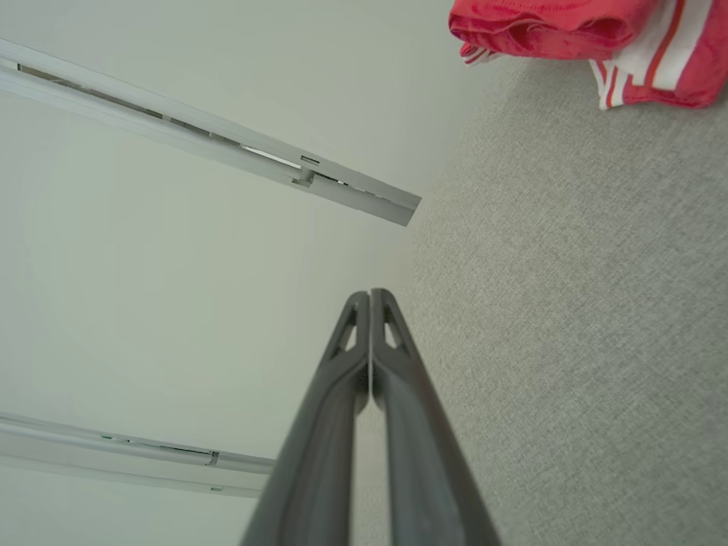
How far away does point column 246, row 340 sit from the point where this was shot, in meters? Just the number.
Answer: 0.970
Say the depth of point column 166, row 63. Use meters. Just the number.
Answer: 0.601
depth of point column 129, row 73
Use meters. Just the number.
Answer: 0.607
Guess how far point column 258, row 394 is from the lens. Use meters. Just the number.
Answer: 1.096
